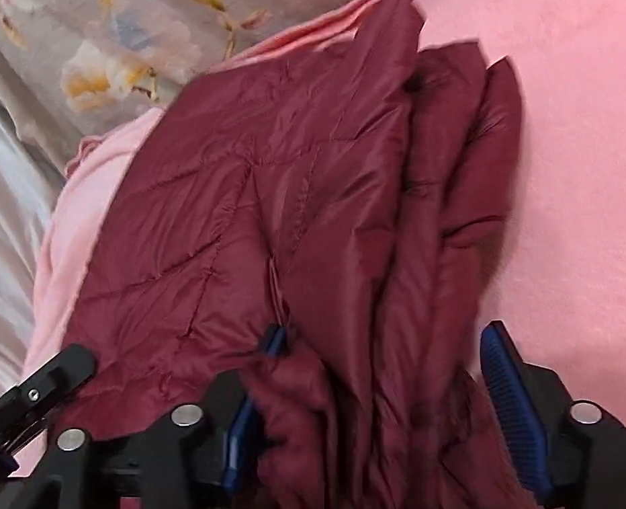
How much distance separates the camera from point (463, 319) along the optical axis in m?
0.12

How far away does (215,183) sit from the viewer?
0.18 m

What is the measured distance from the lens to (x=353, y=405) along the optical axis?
10.7 centimetres

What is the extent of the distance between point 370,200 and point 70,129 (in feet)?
2.45

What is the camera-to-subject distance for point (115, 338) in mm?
173

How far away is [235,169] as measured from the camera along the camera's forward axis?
0.589ft

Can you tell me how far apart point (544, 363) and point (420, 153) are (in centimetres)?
8.5

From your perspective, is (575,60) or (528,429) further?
(575,60)

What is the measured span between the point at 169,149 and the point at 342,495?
0.685 ft

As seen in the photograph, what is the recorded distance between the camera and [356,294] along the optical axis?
0.11 meters

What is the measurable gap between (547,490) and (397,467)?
0.05 m

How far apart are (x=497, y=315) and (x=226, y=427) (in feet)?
0.37

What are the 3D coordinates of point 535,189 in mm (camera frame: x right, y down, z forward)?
(100, -29, 168)

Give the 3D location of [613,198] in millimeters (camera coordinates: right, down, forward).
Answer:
(121, -22, 136)

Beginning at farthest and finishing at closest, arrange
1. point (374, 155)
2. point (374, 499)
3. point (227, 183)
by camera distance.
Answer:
1. point (227, 183)
2. point (374, 155)
3. point (374, 499)

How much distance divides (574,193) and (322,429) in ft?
0.46

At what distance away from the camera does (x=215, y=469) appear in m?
0.07

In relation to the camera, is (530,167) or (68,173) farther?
(68,173)

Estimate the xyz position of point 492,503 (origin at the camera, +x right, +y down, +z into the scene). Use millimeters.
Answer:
(48, 74, 98)

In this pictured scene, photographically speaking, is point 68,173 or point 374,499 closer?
point 374,499

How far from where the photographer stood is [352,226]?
121mm

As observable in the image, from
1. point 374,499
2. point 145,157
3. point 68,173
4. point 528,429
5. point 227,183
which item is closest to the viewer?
point 528,429

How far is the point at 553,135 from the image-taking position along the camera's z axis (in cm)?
17.7
